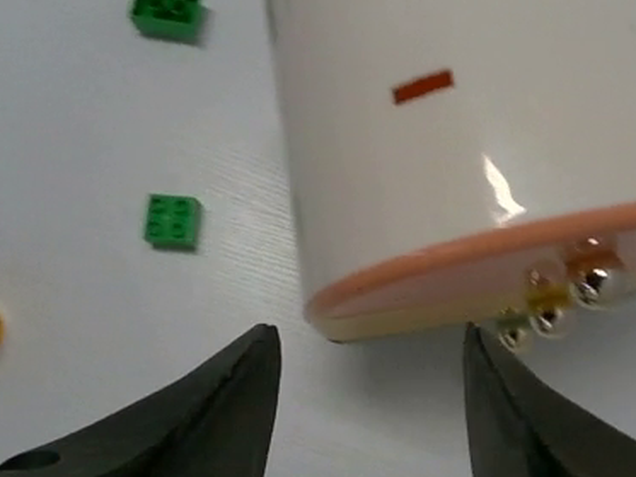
**Question:** The green brick located at (173, 217): left or right of the hand?
**Answer:** left

**Question:** Need depth of the green brick located at (173, 217) from the camera. No need to be exact.
**Answer:** 446 millimeters

